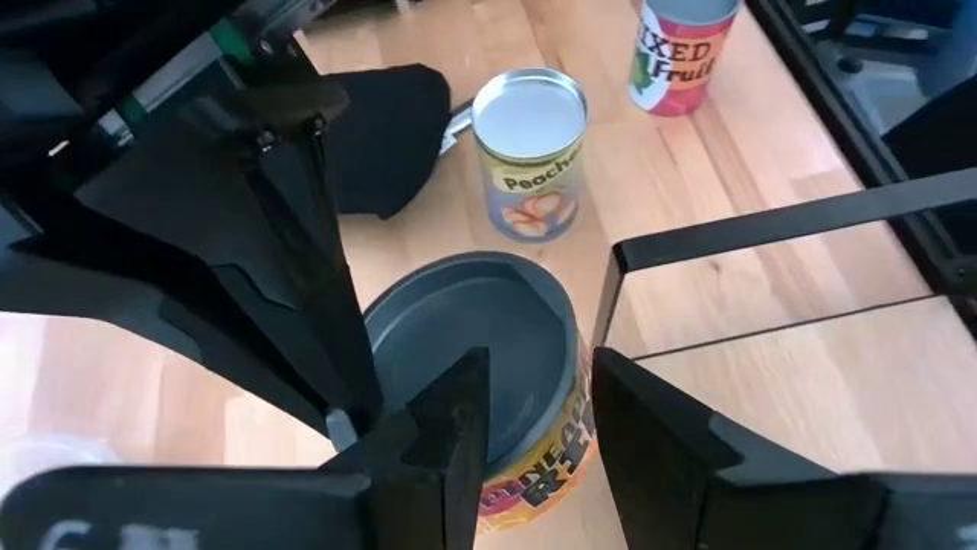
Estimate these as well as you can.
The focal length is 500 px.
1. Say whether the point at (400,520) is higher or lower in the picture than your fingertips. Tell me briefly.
In the picture, the point at (400,520) appears lower than the fingertips.
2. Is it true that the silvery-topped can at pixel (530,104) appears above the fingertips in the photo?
Yes.
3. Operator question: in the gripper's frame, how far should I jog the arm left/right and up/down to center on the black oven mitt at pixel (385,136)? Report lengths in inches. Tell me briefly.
You'd move 3.6 in to the left and 1.2 in up.
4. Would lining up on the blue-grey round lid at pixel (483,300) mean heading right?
No.
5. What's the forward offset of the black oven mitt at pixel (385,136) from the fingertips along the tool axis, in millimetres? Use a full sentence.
In the pointing direction, the distance still to close between the jaws and the black oven mitt at pixel (385,136) is 292 mm.
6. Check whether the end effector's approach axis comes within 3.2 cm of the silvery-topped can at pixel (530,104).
No.
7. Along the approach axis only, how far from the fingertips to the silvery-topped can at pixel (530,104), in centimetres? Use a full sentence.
The remaining forward travel before the fingers are even with the silvery-topped can at pixel (530,104) is 21.2 cm.
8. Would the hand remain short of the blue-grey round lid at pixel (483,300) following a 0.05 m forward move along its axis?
No.
